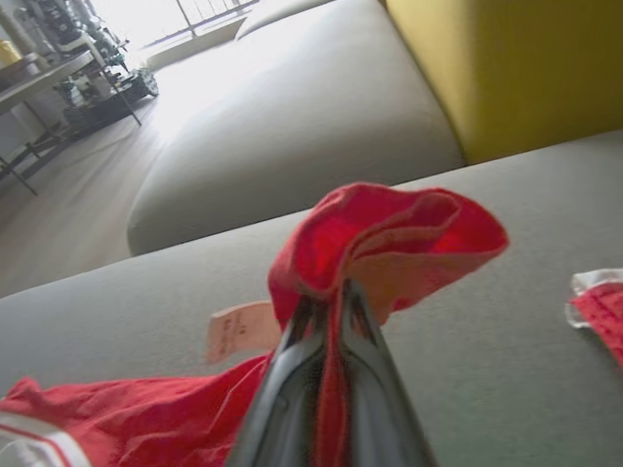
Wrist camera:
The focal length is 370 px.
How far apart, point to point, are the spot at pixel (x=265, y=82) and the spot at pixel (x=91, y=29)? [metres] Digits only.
2.209

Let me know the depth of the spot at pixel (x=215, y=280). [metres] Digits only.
0.381

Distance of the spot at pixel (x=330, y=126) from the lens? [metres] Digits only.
0.578

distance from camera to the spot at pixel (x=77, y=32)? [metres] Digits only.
2.324

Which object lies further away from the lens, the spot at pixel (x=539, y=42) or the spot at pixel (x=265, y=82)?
spot at pixel (x=265, y=82)

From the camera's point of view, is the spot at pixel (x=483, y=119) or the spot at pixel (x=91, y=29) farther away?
spot at pixel (x=91, y=29)

